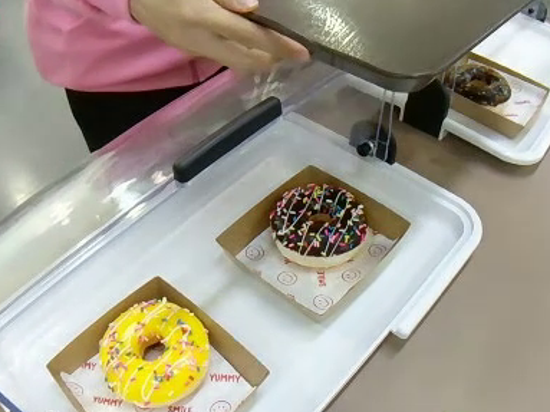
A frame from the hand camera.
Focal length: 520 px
Question: Seen in the photo, is the cardboard tray @ (81, 350) positioned left or right of the sprinkled donut @ (319, 218)?
Answer: left

Question: To reach the sprinkled donut @ (319, 218), does the yellow donut @ (160, 381) need to go left or right, judging by the image?
Answer: right

Question: If the robot picked up the cardboard tray @ (81, 350) and carried it over to the sprinkled donut @ (319, 218), would it move up or down in the image?
Answer: up

